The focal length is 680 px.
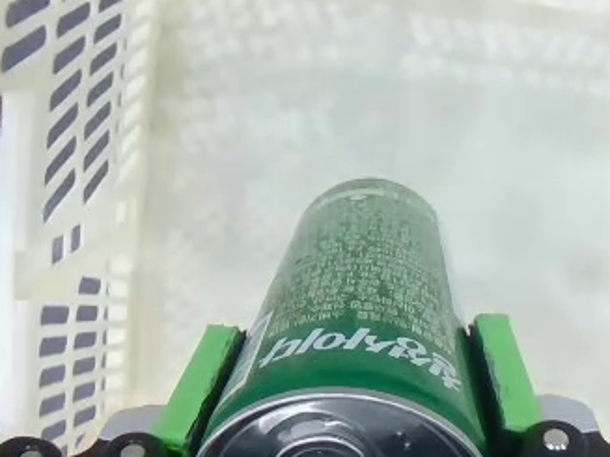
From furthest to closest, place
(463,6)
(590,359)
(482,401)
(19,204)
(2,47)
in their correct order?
(590,359) → (463,6) → (19,204) → (2,47) → (482,401)

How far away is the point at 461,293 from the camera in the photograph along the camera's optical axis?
32.5 cm

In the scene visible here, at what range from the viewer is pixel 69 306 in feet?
0.774

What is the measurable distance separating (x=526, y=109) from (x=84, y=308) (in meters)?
0.217

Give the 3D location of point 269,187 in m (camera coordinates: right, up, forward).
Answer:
(-0.017, 0.019, 0.317)

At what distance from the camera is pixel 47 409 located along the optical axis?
221 mm

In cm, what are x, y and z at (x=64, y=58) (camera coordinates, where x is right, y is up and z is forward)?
(-7.7, 5.3, 20.2)

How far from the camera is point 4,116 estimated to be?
16.3cm

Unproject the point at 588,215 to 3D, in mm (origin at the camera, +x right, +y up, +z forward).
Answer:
(140, 4, 315)

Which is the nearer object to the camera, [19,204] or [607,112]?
[19,204]

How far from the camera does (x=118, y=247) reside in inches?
11.55

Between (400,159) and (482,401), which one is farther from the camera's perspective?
(400,159)

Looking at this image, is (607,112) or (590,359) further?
(590,359)

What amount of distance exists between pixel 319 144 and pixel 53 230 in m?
0.140

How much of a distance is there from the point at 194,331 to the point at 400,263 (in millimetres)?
202

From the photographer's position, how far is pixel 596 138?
30.8 centimetres

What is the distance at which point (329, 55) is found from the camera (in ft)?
0.997

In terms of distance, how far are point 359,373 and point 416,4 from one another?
0.235 meters

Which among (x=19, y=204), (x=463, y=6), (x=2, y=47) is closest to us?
(x=2, y=47)

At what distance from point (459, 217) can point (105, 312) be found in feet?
0.554

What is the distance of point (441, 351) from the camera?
118 mm

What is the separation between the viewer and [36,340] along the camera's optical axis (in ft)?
0.676

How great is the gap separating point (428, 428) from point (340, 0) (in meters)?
0.240
